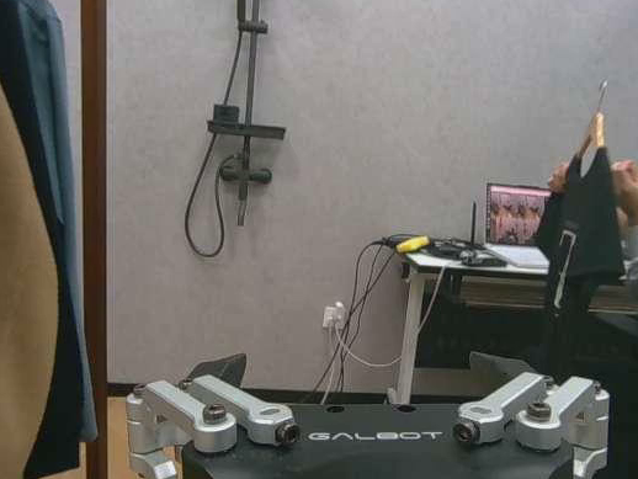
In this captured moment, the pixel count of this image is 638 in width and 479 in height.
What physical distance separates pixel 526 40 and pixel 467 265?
1.019 metres

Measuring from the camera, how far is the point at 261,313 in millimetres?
1998

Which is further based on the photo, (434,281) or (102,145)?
(434,281)

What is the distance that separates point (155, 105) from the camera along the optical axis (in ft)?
6.061

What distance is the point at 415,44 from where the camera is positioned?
6.148ft

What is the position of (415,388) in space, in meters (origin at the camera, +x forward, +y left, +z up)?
(2.076, -0.420, -0.647)

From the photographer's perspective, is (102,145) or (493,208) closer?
(102,145)

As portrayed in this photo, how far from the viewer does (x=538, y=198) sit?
70.91 inches

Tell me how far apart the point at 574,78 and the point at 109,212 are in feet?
6.299

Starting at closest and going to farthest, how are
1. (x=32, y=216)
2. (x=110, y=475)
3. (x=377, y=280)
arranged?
(x=32, y=216)
(x=110, y=475)
(x=377, y=280)

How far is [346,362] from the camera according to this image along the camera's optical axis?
6.722 feet

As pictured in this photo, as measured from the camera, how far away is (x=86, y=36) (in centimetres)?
103.9

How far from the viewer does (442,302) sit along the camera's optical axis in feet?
6.017

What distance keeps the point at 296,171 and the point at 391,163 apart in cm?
37.9

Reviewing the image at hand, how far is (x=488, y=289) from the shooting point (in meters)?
1.560

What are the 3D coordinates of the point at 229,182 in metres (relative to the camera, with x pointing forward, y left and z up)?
(1.899, 0.343, 0.218)

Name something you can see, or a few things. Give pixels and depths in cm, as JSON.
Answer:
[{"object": "worktop", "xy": [458, 267], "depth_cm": 147.8}, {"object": "laptop", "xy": [516, 213], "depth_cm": 180.7}]

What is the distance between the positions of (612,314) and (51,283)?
1.214 m
